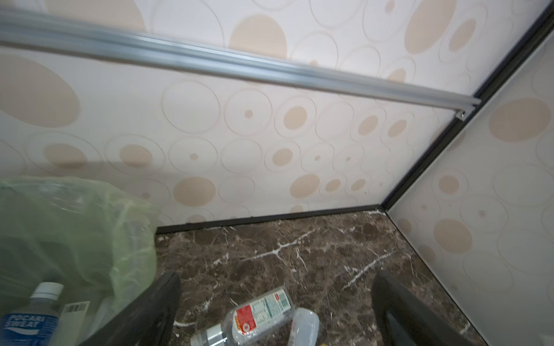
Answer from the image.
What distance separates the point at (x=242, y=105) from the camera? 40.0 cm.
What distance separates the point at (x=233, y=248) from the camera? 53.2 cm.
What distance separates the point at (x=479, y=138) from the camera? 57.2 cm.
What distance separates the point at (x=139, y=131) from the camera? 37.5 cm.
